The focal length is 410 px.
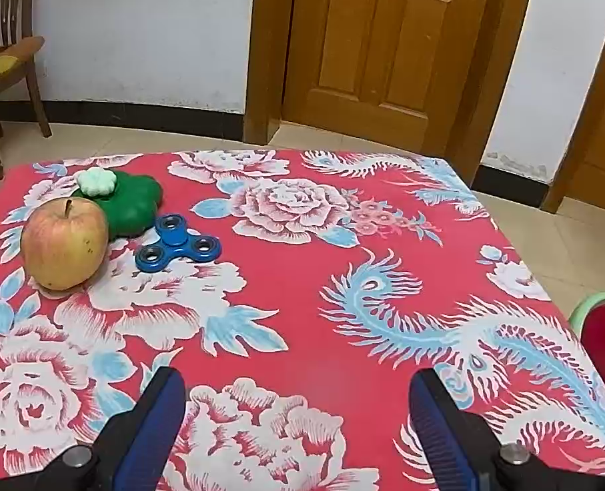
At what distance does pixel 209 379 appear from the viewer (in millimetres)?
248

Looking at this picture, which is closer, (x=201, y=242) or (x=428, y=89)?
(x=201, y=242)

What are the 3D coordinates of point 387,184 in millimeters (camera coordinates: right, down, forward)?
(97, -71, 460)

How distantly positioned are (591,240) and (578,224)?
0.120 m

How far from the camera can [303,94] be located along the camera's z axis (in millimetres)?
1790

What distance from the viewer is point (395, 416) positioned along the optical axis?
23.9 centimetres

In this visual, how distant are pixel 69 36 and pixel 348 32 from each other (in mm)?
1247

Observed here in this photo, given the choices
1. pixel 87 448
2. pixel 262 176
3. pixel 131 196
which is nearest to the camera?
pixel 87 448

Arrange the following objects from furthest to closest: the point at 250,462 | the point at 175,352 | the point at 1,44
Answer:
the point at 1,44 > the point at 175,352 > the point at 250,462

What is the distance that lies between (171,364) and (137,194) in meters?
0.176

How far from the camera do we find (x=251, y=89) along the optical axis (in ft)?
5.125

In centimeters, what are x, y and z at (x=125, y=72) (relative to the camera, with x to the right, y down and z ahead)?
(-77.5, -77.2, 157.4)

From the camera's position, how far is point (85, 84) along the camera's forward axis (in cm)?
162.8

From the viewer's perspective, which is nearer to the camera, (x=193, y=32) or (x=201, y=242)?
(x=201, y=242)

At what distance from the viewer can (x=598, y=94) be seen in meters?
1.236

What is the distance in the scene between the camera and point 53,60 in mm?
1545

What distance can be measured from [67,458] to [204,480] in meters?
0.156

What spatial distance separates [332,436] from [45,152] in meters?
1.834

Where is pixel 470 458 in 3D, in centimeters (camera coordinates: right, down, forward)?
(3.5, 4.4, 7.2)

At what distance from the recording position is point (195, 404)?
23.3 centimetres

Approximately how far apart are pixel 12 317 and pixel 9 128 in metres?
2.093

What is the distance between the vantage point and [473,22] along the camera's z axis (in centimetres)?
138.4

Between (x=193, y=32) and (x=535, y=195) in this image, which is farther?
(x=535, y=195)
